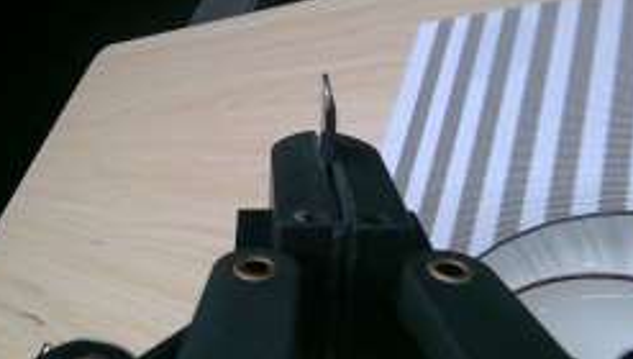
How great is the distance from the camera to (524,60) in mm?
341

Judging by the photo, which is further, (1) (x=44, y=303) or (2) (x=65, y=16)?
(2) (x=65, y=16)

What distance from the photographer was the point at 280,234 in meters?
0.082

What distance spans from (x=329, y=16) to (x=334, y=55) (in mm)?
50

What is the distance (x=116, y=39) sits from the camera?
139.8cm

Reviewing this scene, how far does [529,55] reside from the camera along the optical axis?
341 mm

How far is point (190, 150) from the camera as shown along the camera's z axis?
484mm

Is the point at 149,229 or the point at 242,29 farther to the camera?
the point at 242,29

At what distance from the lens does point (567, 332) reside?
24.7cm

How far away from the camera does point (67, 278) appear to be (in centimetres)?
49.2

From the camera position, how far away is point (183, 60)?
0.575 meters

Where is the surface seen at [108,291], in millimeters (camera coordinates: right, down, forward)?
(-171, 92, 452)

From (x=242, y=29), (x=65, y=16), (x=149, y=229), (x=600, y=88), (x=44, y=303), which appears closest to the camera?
(x=600, y=88)

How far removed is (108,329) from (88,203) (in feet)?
0.511

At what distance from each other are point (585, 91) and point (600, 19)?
0.165ft

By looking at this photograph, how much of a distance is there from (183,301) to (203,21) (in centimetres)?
140.2

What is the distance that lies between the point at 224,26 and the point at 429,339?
53.6 cm

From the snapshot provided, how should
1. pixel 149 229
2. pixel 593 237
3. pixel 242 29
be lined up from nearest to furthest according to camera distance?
pixel 593 237, pixel 149 229, pixel 242 29

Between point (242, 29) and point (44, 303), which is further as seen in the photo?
point (242, 29)

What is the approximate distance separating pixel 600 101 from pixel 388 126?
123 millimetres

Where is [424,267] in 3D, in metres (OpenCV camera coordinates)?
(0.014, 0.011, 0.075)

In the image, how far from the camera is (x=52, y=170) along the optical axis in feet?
2.039

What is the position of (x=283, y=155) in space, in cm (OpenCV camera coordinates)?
(-0.7, -0.5, 11.2)
